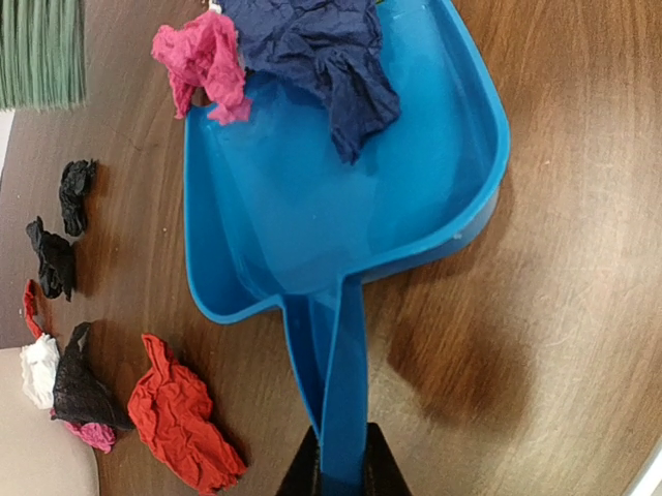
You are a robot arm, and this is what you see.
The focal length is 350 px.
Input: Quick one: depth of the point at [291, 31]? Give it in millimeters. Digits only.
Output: 101
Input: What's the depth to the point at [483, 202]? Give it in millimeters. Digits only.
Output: 69
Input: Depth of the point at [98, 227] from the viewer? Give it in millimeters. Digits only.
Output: 199
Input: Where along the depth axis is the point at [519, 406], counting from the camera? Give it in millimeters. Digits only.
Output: 105
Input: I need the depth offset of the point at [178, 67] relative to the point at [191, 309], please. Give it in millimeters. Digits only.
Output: -45
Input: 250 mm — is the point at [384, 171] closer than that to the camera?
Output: yes
